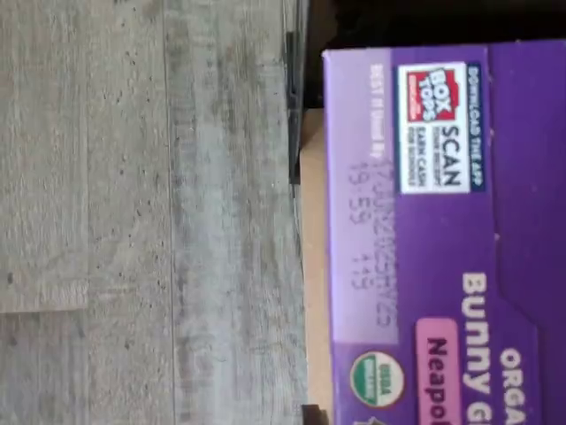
farther one between the surface at (313, 152) and the surface at (95, 362) ... the surface at (95, 362)
estimated 3D distance, the surface at (313, 152) to the surface at (298, 318) ... 12.4 centimeters
viewer distance to the surface at (10, 112) ... 38.1 centimeters
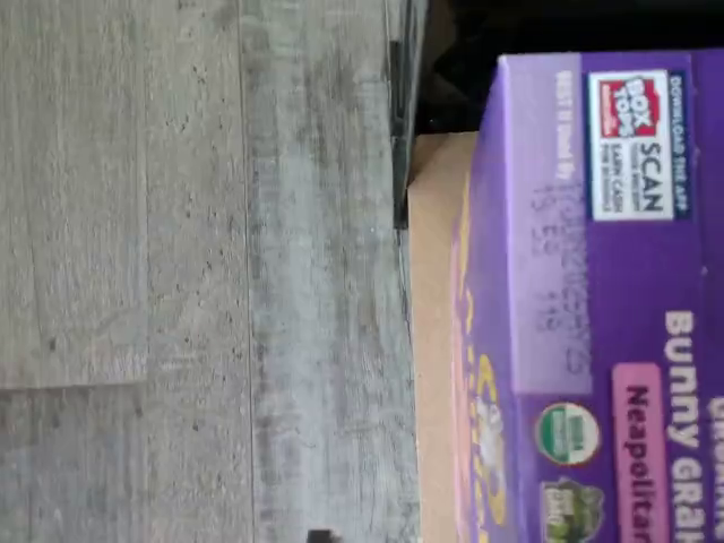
farther one between the surface at (619, 399) and the surface at (24, 170) ... the surface at (24, 170)
estimated 3D distance, the surface at (125, 227) to the surface at (24, 170) ... 6.8 centimeters
viewer distance to the surface at (384, 336) ... 38.6 centimeters
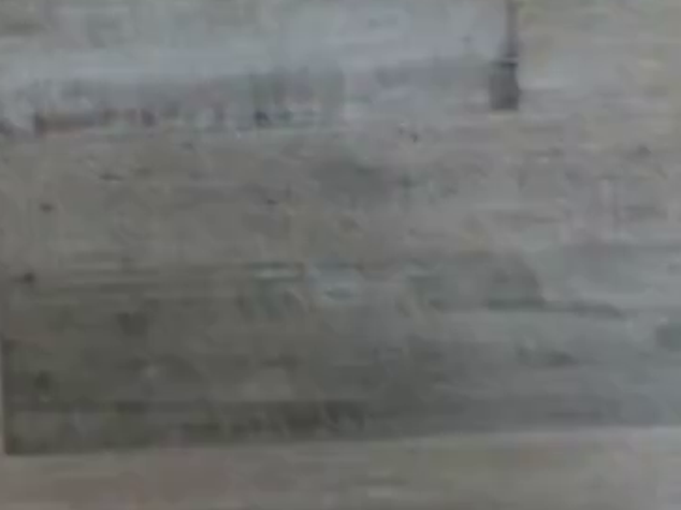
estimated 3D distance, the surface at (45, 251) to the surface at (264, 307) ... 10.3 centimeters
viewer distance to the surface at (81, 426) ... 50.7 centimeters
